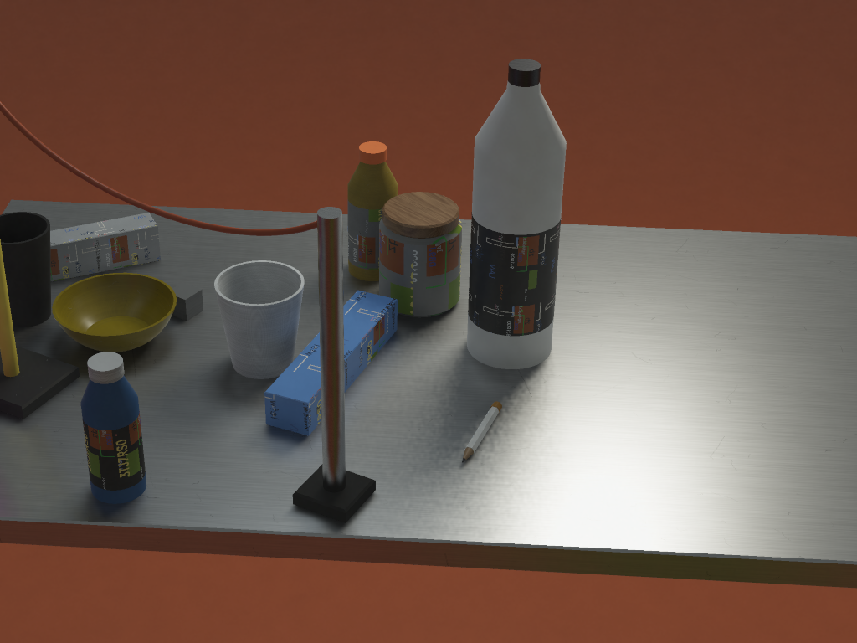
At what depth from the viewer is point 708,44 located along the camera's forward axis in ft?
15.24

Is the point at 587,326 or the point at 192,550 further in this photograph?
the point at 587,326

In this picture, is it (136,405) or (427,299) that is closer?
(136,405)

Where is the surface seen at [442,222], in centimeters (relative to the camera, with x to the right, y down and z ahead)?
(1.4, -10.3, 158.1)

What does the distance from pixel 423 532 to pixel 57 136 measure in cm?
292.1

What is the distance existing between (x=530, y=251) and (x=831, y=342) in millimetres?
359

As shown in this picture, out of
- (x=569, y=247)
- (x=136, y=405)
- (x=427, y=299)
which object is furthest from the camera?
(x=569, y=247)

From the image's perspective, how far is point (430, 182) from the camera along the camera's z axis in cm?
381.7

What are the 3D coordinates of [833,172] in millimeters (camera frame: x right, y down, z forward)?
(1036, -382, 3913)

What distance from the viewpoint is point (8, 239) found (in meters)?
1.60

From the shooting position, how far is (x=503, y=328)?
1.53 meters

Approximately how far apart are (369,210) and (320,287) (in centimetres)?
41.6

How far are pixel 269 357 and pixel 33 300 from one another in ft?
0.89

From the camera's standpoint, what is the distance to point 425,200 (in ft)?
5.32

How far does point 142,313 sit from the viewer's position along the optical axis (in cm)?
161.2

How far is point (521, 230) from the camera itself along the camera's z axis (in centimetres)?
146.7

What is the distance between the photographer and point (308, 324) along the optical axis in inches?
63.63
